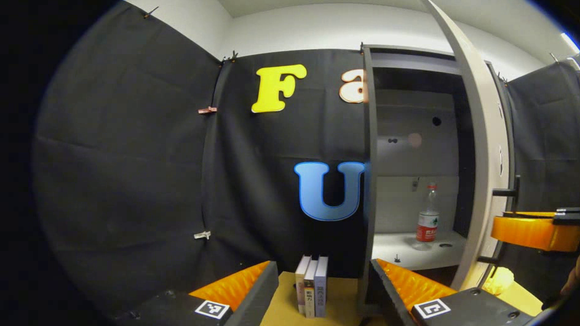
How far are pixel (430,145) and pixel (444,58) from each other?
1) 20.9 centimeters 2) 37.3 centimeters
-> 2
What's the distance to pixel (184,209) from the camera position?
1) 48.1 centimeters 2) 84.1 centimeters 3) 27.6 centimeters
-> 2
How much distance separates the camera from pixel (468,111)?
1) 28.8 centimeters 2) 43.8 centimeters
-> 2
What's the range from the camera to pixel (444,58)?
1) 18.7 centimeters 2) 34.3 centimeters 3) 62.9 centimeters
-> 2
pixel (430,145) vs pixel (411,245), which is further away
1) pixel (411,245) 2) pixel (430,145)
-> 2
